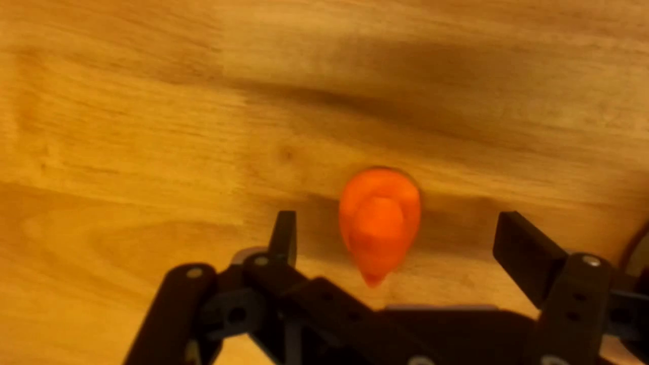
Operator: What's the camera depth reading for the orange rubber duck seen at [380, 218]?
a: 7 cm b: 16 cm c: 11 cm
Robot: b
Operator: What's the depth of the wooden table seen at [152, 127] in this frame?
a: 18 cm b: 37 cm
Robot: a
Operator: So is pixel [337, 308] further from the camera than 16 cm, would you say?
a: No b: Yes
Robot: a
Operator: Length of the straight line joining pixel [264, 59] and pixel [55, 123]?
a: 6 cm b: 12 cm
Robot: b
